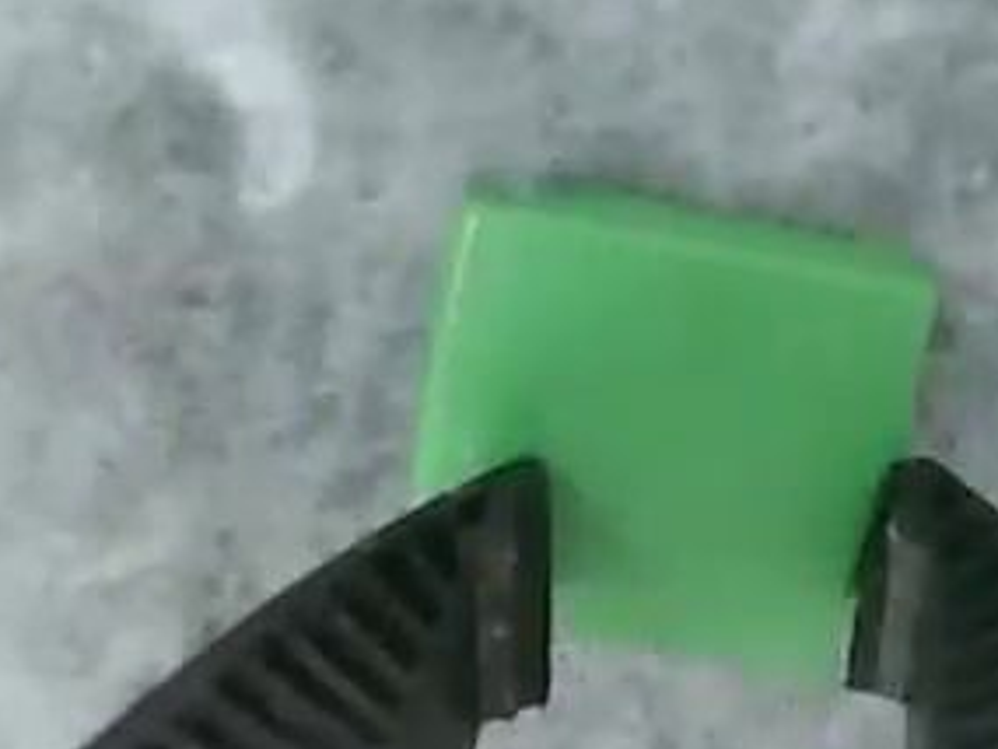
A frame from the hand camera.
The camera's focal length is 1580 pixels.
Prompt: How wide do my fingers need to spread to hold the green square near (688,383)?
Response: 3.5 centimetres

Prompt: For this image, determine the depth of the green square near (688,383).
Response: 11.5 centimetres

